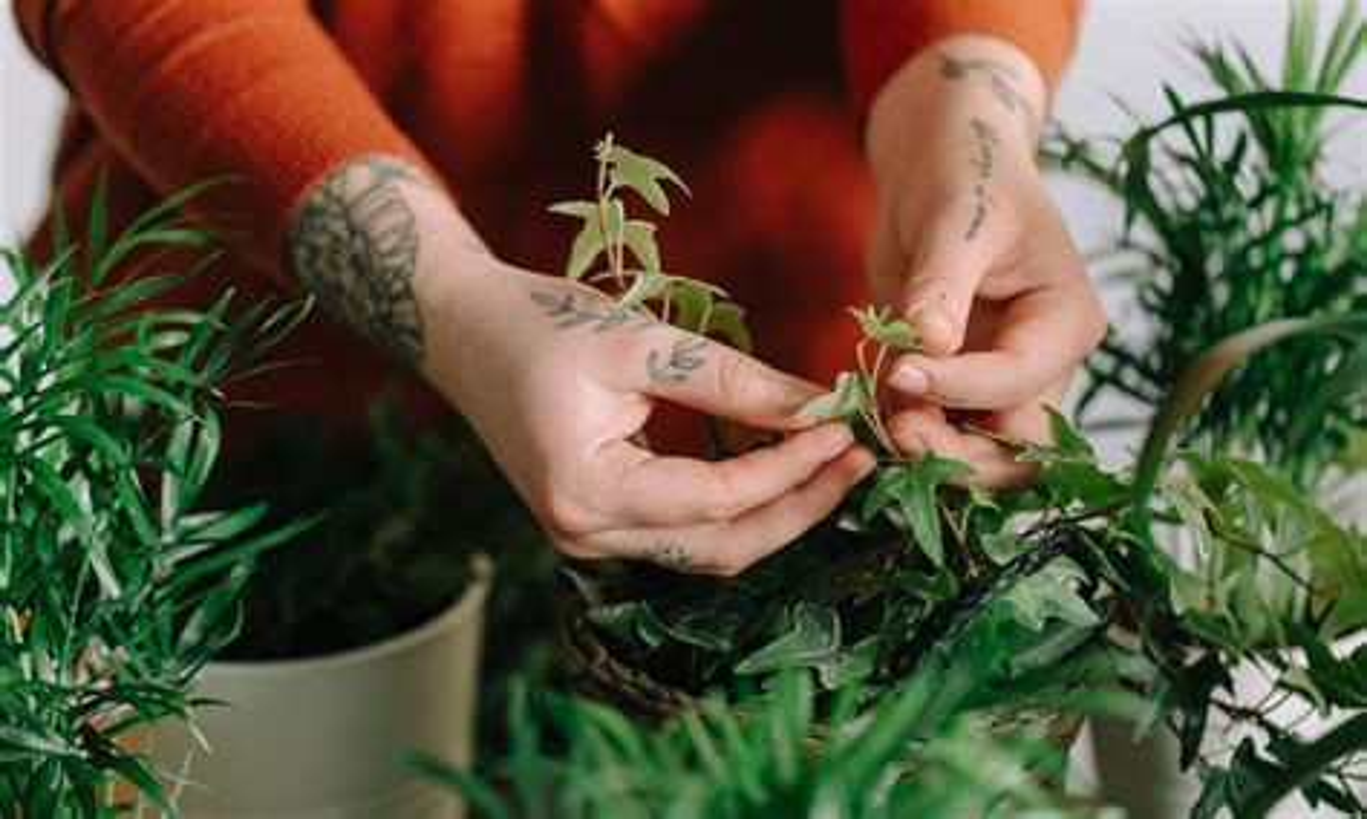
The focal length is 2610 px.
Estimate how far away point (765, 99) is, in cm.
133.0
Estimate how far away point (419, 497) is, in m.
1.33
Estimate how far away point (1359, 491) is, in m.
1.25
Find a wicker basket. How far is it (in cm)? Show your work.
Location: (676, 702)
Edge pixels: (566, 667), (1074, 736)
Size in the image = √((1074 − 566)² + (736 − 667)²) = 513 px
Actual size ≈ 20.0 cm
Depth = focal length × actual size ÷ size in the image = 2610 × 20.0 ÷ 513 = 101.8 cm
